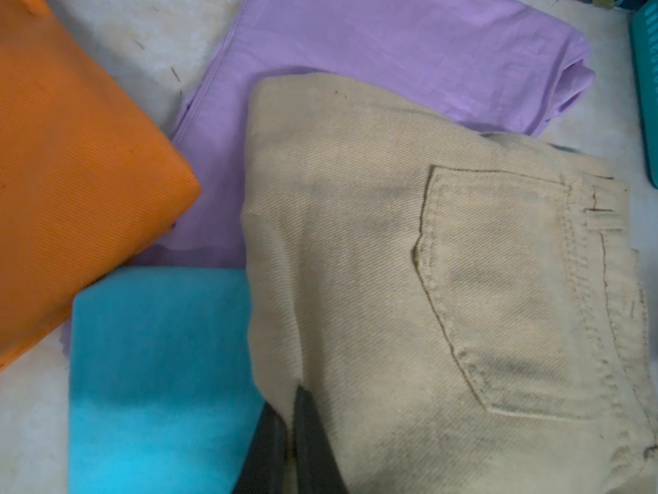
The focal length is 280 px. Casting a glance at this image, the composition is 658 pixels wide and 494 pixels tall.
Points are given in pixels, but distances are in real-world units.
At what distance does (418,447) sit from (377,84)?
20.4 centimetres

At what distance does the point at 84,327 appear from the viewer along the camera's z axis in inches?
4.11

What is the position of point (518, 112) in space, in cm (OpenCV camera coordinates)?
(14.9, -10.0, 23.8)

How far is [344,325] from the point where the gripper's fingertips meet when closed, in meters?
0.03

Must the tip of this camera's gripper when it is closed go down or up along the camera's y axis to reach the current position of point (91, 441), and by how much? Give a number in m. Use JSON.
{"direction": "down", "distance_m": 0.023}

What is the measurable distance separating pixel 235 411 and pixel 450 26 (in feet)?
0.97

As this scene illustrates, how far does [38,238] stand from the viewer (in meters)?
0.11

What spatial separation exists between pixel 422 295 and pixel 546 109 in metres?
0.22

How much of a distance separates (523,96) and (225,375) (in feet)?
0.95

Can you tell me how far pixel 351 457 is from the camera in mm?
97

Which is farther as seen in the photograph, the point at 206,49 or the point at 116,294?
the point at 206,49

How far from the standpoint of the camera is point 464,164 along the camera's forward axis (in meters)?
0.16

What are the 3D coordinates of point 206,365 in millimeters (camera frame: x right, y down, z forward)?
(-53, 47, 112)

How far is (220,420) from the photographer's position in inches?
4.34

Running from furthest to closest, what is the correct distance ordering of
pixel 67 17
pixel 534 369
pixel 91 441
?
1. pixel 67 17
2. pixel 534 369
3. pixel 91 441

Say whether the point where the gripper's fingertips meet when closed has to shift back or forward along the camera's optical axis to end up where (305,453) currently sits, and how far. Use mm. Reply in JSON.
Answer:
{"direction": "back", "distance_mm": 29}

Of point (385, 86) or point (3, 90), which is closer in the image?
point (3, 90)

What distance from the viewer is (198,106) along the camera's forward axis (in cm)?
16.6

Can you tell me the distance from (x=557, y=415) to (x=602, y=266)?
112 mm

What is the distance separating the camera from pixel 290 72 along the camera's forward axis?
0.18 meters

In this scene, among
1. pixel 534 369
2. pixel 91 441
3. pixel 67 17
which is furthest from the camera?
pixel 67 17

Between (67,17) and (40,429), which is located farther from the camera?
(67,17)

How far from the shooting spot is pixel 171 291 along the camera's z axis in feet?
0.38

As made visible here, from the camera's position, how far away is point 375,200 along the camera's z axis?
130 millimetres

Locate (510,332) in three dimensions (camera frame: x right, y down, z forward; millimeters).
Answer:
(78, 35, 130)

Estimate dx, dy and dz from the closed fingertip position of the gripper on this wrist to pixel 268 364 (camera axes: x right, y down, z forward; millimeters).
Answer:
(-11, -11, 2)

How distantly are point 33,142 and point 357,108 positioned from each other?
0.16m
